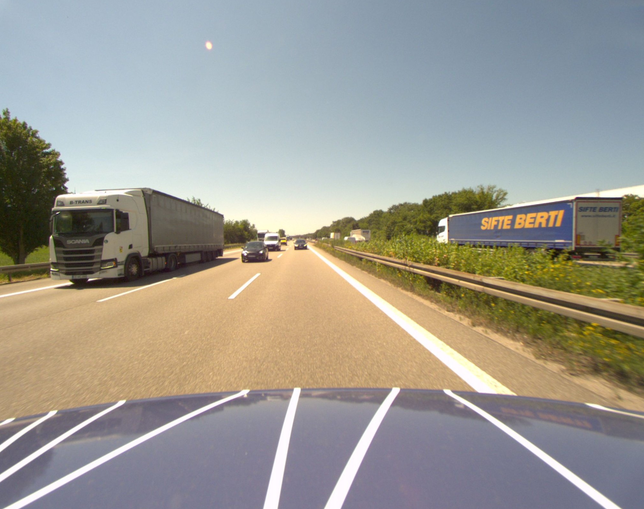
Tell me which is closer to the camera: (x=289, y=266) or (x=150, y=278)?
(x=150, y=278)

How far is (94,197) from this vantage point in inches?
413

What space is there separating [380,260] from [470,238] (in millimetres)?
18872

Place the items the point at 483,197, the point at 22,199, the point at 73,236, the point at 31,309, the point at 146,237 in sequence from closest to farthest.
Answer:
1. the point at 31,309
2. the point at 73,236
3. the point at 146,237
4. the point at 22,199
5. the point at 483,197

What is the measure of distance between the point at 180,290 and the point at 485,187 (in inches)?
2791

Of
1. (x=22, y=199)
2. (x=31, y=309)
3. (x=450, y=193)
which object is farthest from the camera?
(x=450, y=193)

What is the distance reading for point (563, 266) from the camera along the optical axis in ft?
18.6

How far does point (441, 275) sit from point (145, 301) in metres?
8.13

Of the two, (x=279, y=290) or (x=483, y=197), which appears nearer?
(x=279, y=290)

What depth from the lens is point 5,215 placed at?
625 inches

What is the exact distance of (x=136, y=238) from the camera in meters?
11.6

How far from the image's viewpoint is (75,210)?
33.1 ft

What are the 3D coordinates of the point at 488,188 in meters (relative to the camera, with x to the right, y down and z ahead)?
(35.54, -14.37, 65.87)

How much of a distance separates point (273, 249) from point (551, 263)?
33.3m

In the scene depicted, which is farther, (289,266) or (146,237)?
(289,266)

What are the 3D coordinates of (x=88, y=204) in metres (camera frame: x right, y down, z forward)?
(-8.76, -1.87, 10.16)

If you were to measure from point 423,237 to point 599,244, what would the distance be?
4925 centimetres

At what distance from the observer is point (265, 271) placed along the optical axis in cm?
1500

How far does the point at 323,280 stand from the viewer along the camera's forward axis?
38.0ft

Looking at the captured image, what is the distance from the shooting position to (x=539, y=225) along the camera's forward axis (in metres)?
20.0

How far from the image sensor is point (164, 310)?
6.91m

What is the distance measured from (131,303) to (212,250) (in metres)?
15.0

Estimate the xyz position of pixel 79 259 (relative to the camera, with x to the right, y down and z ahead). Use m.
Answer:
(-8.93, 0.19, 10.01)
